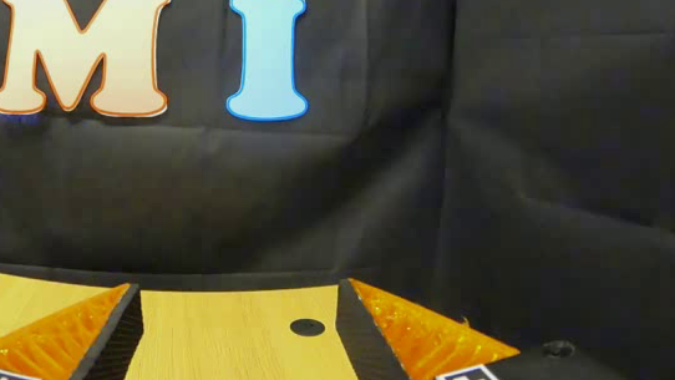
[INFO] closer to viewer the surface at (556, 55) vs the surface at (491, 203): surface at (556, 55)
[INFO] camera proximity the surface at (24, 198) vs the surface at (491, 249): surface at (24, 198)
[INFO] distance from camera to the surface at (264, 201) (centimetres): 86
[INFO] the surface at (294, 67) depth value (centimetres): 82
